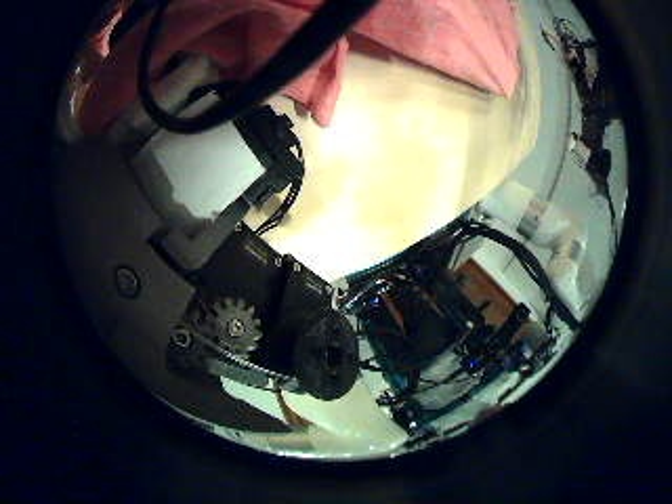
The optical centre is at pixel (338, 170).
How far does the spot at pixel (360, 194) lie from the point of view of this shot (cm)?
12.7 centimeters.
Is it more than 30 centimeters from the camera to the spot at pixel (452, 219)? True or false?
False.
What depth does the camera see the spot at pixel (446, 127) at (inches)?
5.0 inches.
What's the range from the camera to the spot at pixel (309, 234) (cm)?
12.8 centimeters.
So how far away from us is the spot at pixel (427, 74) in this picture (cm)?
10.3 centimeters.
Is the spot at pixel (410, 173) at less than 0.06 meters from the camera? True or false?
False.
